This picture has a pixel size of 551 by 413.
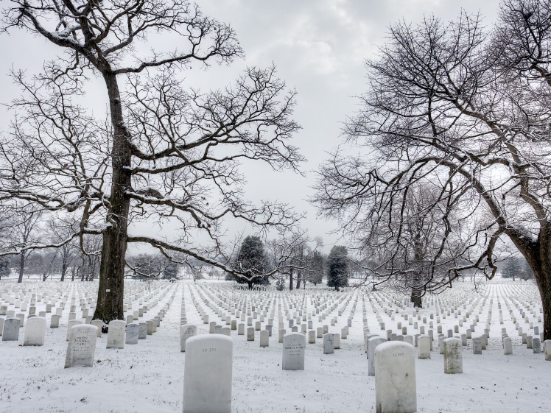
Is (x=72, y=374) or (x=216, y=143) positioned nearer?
(x=72, y=374)

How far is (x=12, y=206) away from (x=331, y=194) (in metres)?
8.58

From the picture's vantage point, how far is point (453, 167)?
7.66 m

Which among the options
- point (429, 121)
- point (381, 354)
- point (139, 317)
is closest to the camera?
point (381, 354)

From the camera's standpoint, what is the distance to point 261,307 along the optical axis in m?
20.7

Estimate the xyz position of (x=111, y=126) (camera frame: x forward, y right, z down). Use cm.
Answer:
(1189, -532, -262)

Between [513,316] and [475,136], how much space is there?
1801cm

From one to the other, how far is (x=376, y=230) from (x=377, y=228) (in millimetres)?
358

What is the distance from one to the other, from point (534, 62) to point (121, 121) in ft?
35.2

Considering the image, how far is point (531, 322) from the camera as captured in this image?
1676 cm

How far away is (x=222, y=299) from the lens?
24141 millimetres

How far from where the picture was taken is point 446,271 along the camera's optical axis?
9249mm

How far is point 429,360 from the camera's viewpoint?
9.38 metres

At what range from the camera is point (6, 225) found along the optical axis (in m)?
8.91

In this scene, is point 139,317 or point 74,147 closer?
point 74,147

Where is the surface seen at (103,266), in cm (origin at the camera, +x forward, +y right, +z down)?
(1072, -495, 174)

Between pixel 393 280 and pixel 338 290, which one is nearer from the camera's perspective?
pixel 393 280

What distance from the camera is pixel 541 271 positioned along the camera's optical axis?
31.9 ft

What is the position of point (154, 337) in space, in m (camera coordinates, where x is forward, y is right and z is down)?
(11.32, -3.68, 4.02)

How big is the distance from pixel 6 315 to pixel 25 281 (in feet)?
122

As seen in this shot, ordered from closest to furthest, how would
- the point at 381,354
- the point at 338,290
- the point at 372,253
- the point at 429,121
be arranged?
the point at 381,354 < the point at 429,121 < the point at 372,253 < the point at 338,290

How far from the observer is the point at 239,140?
36.8 feet

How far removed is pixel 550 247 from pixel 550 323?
222 cm
